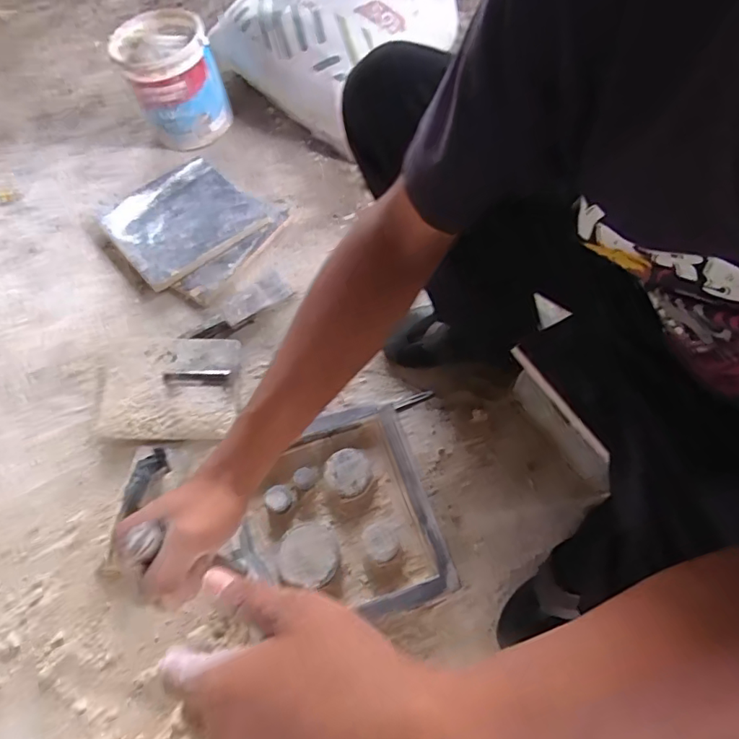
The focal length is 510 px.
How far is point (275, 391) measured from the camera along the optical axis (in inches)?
15.34

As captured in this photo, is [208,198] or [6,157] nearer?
[208,198]

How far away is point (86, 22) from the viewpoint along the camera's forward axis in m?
1.328

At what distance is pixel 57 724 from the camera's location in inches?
24.96

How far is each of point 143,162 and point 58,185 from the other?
0.593ft

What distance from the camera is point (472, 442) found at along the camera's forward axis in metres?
0.768

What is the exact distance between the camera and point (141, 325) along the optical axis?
88.6 cm

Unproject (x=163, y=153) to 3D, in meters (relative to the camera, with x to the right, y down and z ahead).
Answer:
(-0.427, -0.448, 1.063)

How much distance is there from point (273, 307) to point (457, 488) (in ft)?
1.416

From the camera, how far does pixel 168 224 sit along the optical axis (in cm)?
95.6

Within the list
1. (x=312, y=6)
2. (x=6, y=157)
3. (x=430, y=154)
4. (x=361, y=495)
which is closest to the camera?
(x=430, y=154)

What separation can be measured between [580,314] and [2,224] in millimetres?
1071

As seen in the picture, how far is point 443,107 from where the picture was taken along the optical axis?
0.322 metres

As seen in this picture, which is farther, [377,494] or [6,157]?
[6,157]

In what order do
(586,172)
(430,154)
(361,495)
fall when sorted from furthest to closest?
1. (361,495)
2. (430,154)
3. (586,172)

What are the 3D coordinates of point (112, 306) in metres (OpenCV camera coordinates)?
(-0.449, -0.111, 0.897)

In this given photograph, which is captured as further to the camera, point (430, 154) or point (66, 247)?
point (66, 247)

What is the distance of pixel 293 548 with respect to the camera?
602mm

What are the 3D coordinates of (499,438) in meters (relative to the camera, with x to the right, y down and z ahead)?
(0.195, 0.103, 0.768)

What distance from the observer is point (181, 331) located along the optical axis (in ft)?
2.902

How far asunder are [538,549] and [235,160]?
954 millimetres

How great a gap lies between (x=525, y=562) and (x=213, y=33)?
3.956 ft

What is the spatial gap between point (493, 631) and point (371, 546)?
8.16 inches
